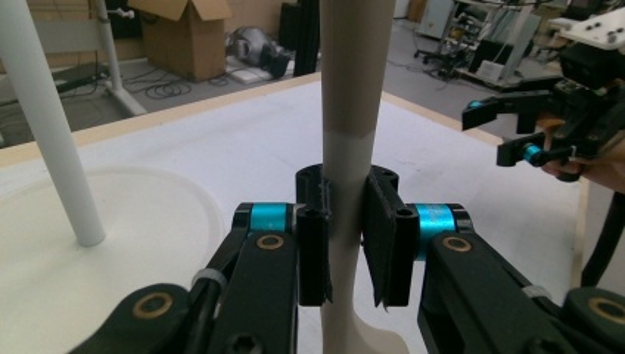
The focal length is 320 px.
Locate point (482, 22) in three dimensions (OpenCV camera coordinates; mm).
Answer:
(2021, -1832, 3774)

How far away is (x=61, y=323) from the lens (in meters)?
0.207

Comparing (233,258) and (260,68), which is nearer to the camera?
(233,258)

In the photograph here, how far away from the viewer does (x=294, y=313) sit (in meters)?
0.055

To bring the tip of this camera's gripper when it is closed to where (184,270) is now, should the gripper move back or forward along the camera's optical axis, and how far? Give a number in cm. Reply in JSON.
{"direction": "forward", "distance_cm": 13.9}

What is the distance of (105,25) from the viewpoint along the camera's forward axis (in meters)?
1.624

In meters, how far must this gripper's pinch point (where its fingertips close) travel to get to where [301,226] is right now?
0.036

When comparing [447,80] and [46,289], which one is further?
[447,80]

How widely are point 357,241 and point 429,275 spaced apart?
0.131 ft

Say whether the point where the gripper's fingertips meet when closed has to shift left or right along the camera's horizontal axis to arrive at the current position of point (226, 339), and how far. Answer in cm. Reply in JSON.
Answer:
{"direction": "left", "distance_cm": 2.3}

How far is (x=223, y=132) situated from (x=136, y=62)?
7.951 feet

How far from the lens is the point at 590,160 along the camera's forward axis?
325mm

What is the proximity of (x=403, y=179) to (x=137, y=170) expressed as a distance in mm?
320

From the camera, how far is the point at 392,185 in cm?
10.1

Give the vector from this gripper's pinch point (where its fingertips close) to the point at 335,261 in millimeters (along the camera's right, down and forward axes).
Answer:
(-1, 23, 2)

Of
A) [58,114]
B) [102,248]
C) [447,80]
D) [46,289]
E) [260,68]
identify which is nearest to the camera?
[58,114]

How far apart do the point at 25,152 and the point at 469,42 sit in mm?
4400

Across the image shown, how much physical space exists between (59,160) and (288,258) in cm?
21.9

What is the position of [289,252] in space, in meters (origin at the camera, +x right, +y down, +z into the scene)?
(-0.005, 0.016, 0.068)

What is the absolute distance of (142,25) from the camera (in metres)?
2.291

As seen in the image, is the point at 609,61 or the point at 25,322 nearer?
the point at 25,322

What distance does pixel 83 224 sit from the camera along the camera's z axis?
0.244m

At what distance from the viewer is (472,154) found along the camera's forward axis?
519mm

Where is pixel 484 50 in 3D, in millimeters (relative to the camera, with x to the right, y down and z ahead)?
(1855, -1365, 3438)

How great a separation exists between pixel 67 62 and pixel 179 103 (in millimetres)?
761

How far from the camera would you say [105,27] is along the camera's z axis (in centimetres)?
162.9

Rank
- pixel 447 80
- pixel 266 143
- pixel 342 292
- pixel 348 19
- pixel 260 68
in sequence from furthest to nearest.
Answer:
pixel 447 80, pixel 260 68, pixel 266 143, pixel 342 292, pixel 348 19
